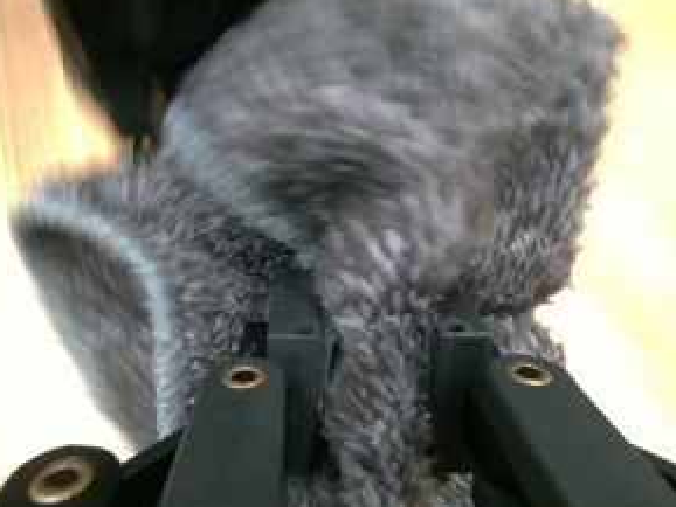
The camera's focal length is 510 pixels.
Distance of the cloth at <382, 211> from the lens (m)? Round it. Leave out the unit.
0.08
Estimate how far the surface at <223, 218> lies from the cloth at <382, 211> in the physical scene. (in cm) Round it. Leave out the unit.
3
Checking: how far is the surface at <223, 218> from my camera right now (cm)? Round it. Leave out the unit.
9
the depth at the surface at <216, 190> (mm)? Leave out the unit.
86
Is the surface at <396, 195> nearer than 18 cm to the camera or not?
Yes
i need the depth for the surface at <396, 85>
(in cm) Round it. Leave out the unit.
8
